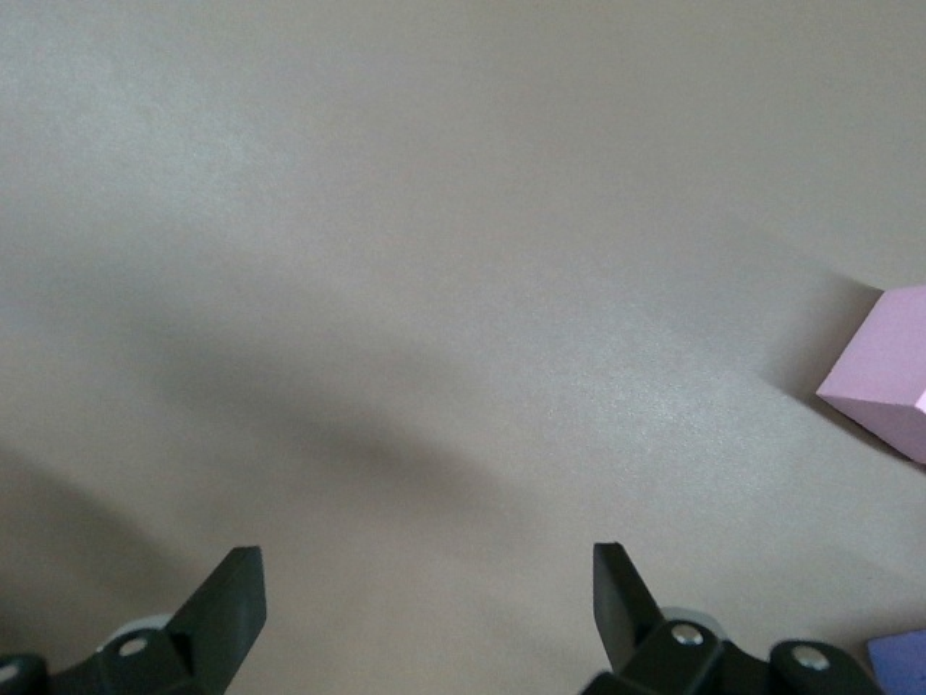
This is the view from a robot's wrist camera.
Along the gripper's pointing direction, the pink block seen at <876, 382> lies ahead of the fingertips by 7.9 centimeters.
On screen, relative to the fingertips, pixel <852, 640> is lower.
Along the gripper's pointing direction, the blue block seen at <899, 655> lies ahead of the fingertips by 7.7 centimeters.
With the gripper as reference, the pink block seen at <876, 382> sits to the right.
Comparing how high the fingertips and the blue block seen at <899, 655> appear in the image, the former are higher.
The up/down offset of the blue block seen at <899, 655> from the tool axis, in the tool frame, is 8.9 centimeters down.
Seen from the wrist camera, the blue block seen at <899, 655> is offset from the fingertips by 20.8 centimeters right.
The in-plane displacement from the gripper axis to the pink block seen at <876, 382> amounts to 18.8 centimeters right and 3.6 centimeters up.
